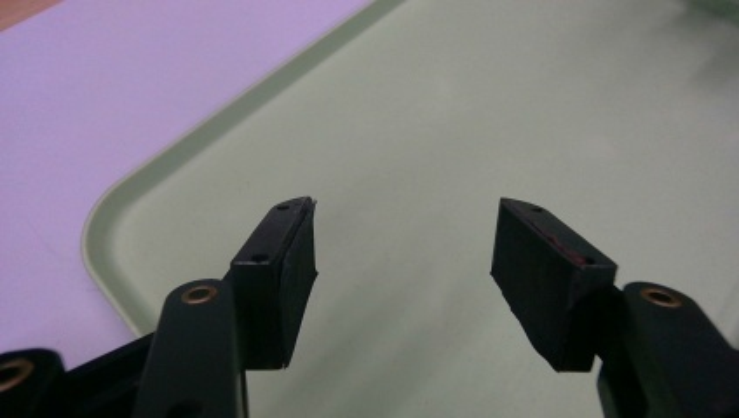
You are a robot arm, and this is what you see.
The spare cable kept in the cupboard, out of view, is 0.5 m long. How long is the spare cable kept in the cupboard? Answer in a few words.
0.5 m
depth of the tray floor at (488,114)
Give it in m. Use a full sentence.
The camera sees the tray floor at (488,114) at a depth of 0.268 m.
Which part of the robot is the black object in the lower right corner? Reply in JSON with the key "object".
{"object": "gripper finger"}
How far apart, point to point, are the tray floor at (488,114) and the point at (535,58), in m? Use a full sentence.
The estimated distance from the point at (535,58) to the tray floor at (488,114) is 0.063 m.
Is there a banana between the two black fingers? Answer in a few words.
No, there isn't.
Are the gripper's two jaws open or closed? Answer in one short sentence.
The gripper's jaws are open.
